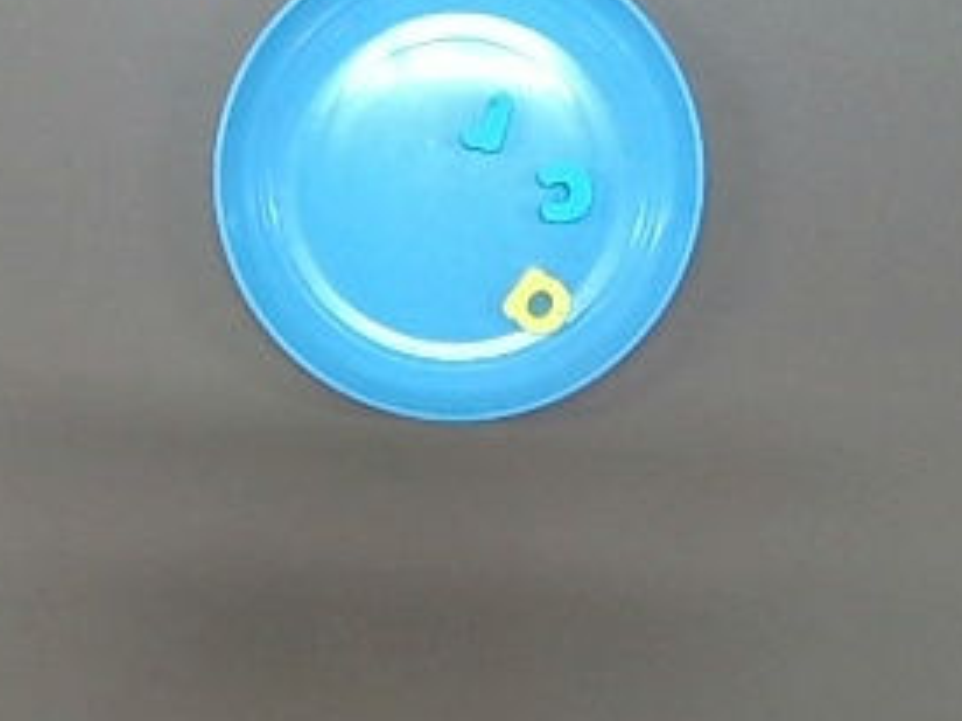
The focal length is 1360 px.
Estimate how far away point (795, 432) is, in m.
0.572
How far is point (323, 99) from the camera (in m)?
0.566
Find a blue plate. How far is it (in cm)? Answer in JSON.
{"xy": [456, 176], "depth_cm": 56.6}
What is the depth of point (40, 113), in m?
0.581
